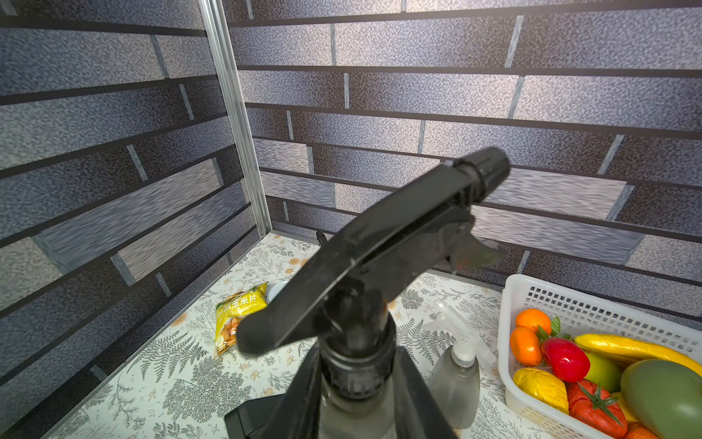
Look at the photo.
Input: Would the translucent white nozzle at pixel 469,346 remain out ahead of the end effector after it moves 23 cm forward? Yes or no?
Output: No.
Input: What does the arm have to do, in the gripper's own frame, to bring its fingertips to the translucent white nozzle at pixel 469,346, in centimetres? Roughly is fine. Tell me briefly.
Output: Move 15 cm right, 20 cm down and 16 cm forward.
